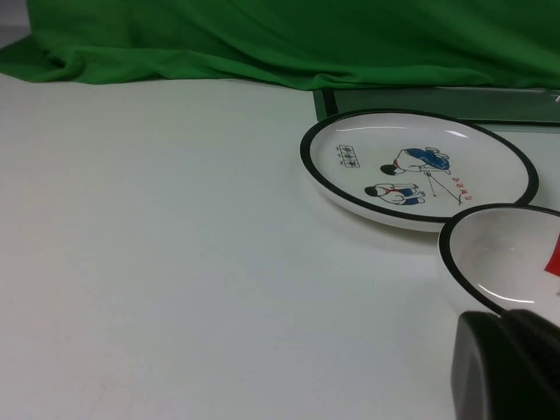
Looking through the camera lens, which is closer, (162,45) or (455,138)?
(455,138)

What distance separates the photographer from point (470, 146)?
1.564 feet

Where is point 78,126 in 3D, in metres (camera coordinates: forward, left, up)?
(0.503, 0.189, 0.078)

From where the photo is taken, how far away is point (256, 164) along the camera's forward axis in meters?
0.459

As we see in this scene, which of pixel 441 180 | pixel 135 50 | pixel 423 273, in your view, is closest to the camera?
pixel 423 273

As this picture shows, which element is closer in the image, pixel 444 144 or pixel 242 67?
pixel 444 144

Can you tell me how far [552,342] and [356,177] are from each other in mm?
341

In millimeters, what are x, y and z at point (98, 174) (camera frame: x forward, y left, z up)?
(435, 147, 29)

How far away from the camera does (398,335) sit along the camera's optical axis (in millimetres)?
301

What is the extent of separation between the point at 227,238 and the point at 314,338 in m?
0.107

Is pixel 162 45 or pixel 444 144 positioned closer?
pixel 444 144

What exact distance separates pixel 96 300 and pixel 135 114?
26.7 cm

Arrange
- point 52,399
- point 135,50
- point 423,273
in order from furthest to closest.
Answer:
point 135,50
point 423,273
point 52,399

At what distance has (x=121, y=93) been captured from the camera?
1.883 ft

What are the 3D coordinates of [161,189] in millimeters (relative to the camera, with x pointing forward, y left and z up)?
(420, 93, 16)

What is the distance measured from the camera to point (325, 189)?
38.6 centimetres

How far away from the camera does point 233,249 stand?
359mm

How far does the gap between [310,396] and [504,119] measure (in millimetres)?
416

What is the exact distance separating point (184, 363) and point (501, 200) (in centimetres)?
27.2

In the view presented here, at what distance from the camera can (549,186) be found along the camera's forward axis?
0.450m

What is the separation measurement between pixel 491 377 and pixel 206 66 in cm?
57.4

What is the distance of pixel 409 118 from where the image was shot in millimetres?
506

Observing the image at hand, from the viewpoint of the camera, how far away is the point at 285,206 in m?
0.407
